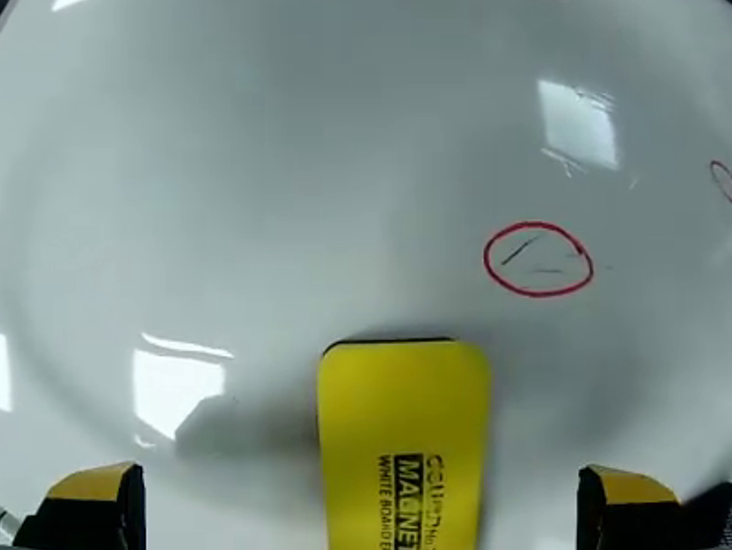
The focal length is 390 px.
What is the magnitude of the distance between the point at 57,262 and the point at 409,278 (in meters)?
0.148

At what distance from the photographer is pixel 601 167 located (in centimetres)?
14.3

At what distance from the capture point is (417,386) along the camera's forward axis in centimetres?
10.4

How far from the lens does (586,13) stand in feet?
0.512

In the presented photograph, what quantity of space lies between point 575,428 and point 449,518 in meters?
0.068

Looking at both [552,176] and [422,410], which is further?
[552,176]

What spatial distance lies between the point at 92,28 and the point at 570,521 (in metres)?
0.347

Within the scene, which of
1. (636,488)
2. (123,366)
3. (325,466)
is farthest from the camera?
(123,366)

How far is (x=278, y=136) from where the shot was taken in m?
0.137

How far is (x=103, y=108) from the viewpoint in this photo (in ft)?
0.445

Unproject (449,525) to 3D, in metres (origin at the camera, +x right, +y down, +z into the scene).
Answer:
(0.026, 0.076, 0.098)

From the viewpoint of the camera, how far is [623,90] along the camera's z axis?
0.493 ft

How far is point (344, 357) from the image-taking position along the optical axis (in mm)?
106

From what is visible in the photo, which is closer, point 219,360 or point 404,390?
point 404,390

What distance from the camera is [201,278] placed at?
129 millimetres

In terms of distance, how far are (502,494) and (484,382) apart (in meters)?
0.059

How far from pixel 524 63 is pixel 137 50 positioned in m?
0.183

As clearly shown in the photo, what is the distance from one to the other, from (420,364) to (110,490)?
3.46 inches

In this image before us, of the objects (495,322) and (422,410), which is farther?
(495,322)

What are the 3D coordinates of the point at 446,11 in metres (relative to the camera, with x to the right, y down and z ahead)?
(0.038, -0.125, 0.149)

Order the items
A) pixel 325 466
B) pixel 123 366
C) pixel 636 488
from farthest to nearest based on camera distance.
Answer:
1. pixel 123 366
2. pixel 325 466
3. pixel 636 488

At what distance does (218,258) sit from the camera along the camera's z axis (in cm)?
13.0

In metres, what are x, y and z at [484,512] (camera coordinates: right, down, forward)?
(0.047, 0.091, 0.124)
